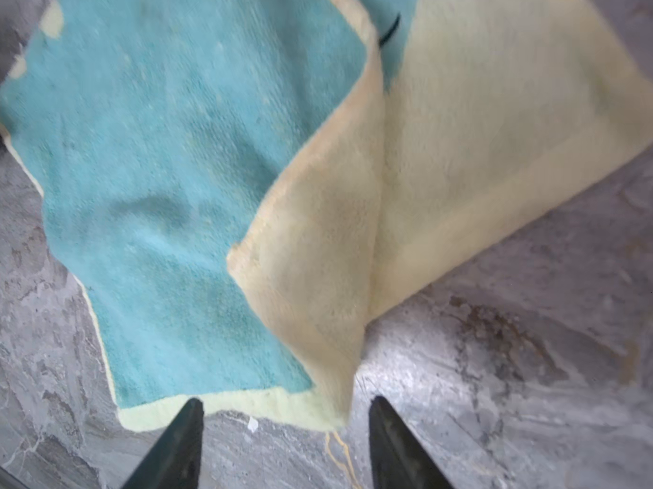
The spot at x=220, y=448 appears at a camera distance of 17.5 centimeters.
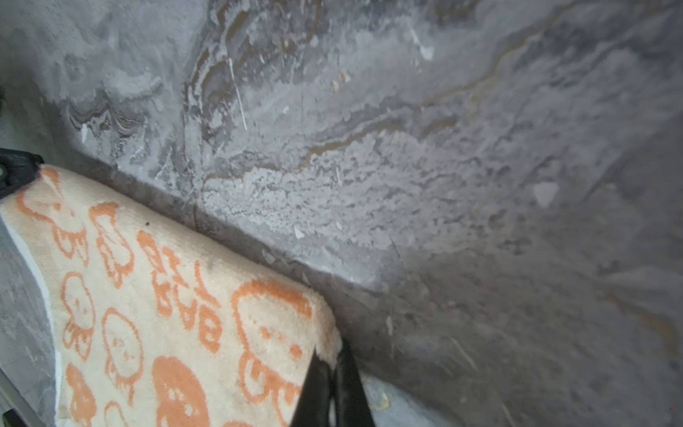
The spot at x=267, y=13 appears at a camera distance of 9.1 centimeters.
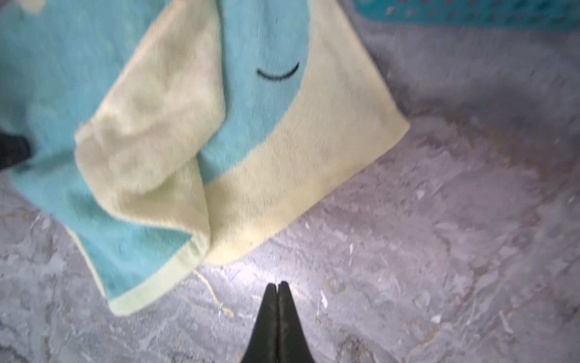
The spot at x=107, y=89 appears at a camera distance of 13.8 centimeters.
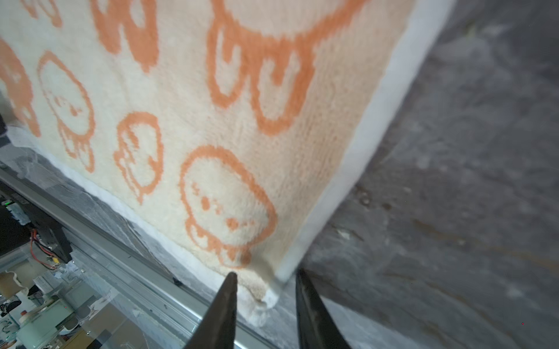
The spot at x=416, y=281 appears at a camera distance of 7.0 centimeters.
